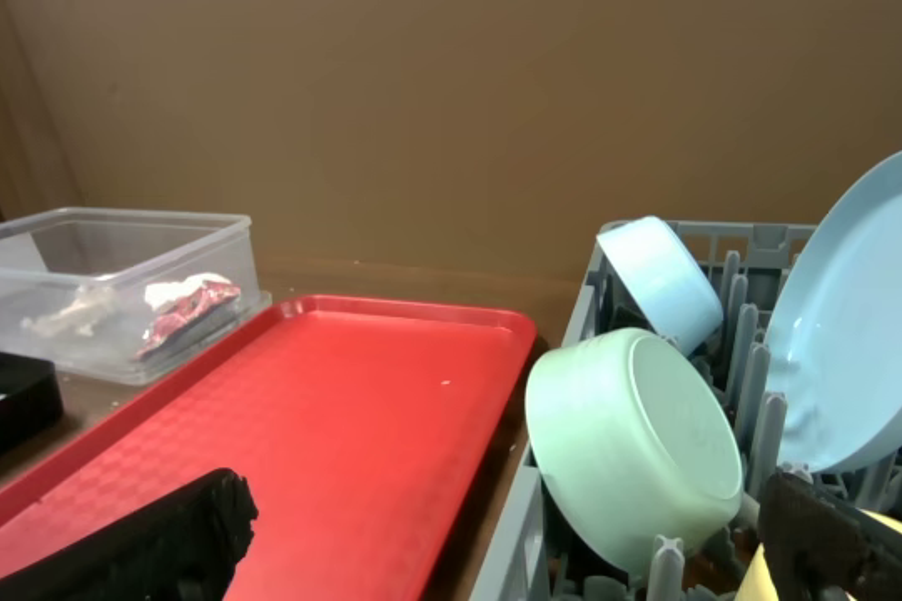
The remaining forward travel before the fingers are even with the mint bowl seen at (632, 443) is 4in.
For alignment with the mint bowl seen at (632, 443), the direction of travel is right.
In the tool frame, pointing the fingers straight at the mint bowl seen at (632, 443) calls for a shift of 2in right and 3in down.
